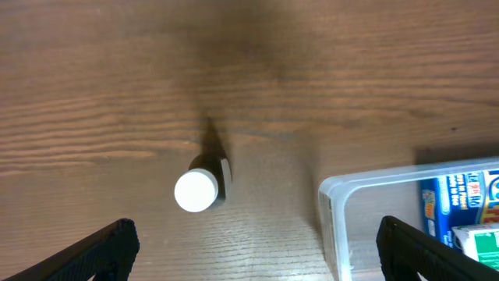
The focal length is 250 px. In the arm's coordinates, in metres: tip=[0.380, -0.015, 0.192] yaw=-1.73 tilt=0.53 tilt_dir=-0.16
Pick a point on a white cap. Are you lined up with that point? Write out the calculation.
White cap: pixel (196, 186)
Where the gripper would land: (249, 182)
Gap right in the picture ≈ -0.038 m
Gap up in the picture ≈ 0.006 m
Picture right, in the arm's axes = (cos(yaw), sin(yaw)) = (cos(-1.73), sin(-1.73)) = (-0.159, -0.987)
Picture up, in the arm's axes = (-sin(yaw), cos(yaw)) = (0.987, -0.159)
Move = gap right * picture right + gap up * picture up = -0.038 * (-0.159, -0.987) + 0.006 * (0.987, -0.159) = (0.012, 0.037) m
New position = tip + move = (0.380, -0.015) + (0.012, 0.037) = (0.392, 0.022) m
Length of the move = sqrt(0.012^2 + 0.037^2) = 0.039 m
Lined up (within 0.02 m)? 0.039 >= 0.02, so no
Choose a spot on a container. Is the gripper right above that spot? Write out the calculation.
Container: pixel (362, 196)
Where the gripper would land: (249, 182)
Gap right in the picture ≈ 0.132 m
Gap up in the picture ≈ -0.015 m
Picture right, in the arm's axes = (cos(yaw), sin(yaw)) = (cos(-1.73), sin(-1.73)) = (-0.159, -0.987)
Picture up, in the arm's axes = (-sin(yaw), cos(yaw)) = (0.987, -0.159)
Move = gap right * picture right + gap up * picture up = 0.132 * (-0.159, -0.987) + (-0.015) * (0.987, -0.159) = (-0.036, -0.128) m
New position = tip + move = (0.380, -0.015) + (-0.036, -0.128) = (0.344, -0.143) m
Length of the move = sqrt((-0.036)^2 + (-0.128)^2) = 0.133 m
Lined up (within 0.02 m)? 0.133 >= 0.02, so no
